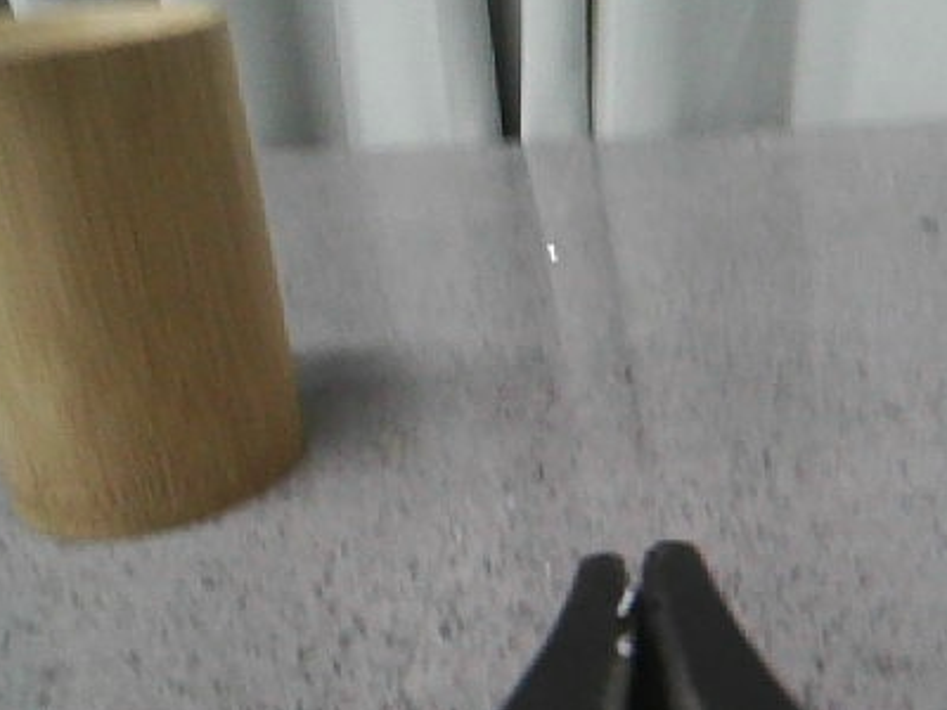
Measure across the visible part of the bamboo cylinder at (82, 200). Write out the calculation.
Physical span ~ 14.4 cm
Edges: (43, 11), (152, 530)
Span in the image = sqrt((152 - 43)**2 + (530 - 11)**2) = 530 px
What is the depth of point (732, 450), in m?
0.329
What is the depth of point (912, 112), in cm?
68.5
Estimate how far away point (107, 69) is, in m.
0.264
